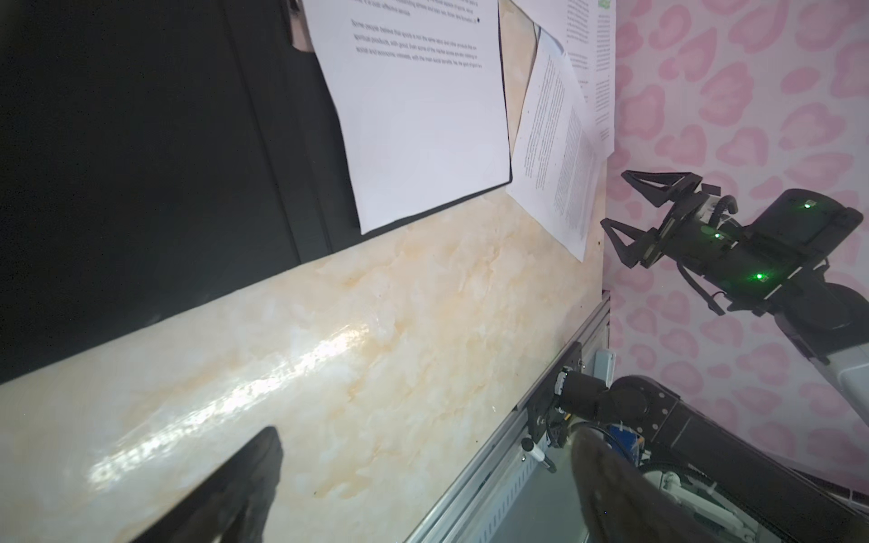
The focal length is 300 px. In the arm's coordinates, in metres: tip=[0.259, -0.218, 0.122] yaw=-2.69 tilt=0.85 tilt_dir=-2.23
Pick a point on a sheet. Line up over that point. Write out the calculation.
Sheet: pixel (408, 57)
Going straight down, the gripper lands at: (275, 348)
Gap right in the image ≈ 0.099 m
Gap up in the image ≈ 0.177 m
Image right, in the arm's axes = (cos(yaw), sin(yaw)) = (cos(-2.69), sin(-2.69)) = (-0.900, -0.436)
Image up, in the arm's axes = (-sin(yaw), cos(yaw)) = (0.436, -0.900)
Move = gap right × image right + gap up × image up = 0.099 × (-0.900, -0.436) + 0.177 × (0.436, -0.900) = (-0.012, -0.202) m
Target = tip + move = (0.259, -0.218) + (-0.012, -0.202) = (0.247, -0.420) m
Distance to move = √((-0.012)² + (-0.202)²) = 0.202 m
Already lined up (within 0.02 m)? 0.202 ≥ 0.02, so no
